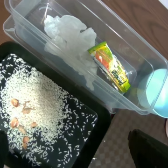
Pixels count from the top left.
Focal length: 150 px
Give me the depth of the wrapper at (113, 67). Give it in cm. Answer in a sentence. The camera is separated from the wrapper at (113, 67) by 36.5 centimetres.
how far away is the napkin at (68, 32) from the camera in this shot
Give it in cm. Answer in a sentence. From the lens, the napkin at (68, 32) is about 33.6 centimetres away.
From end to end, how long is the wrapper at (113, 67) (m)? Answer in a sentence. At full length, the wrapper at (113, 67) measures close to 0.133 metres.
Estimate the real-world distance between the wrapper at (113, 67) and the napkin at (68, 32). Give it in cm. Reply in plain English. Straight-line distance, the wrapper at (113, 67) to the napkin at (68, 32): 13.4 centimetres.
